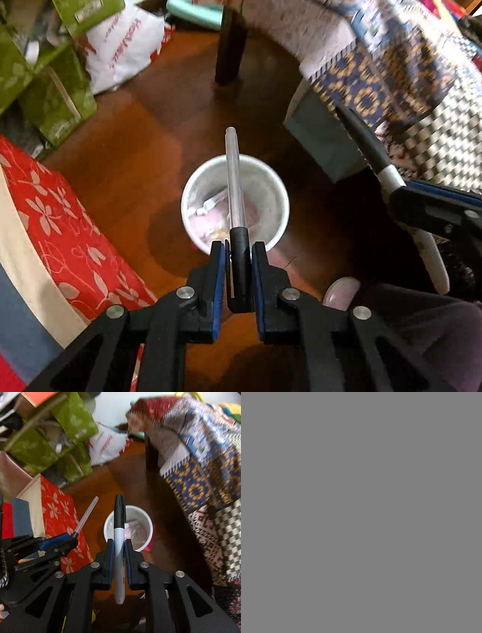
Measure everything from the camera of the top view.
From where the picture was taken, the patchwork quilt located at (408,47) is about 0.210 m away.
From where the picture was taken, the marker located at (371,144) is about 0.111 m away.
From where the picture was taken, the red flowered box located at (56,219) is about 0.298 m away.
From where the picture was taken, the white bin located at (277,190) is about 0.407 m away.
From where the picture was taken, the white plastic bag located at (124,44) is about 0.499 m away.
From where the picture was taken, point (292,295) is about 0.077 m away.
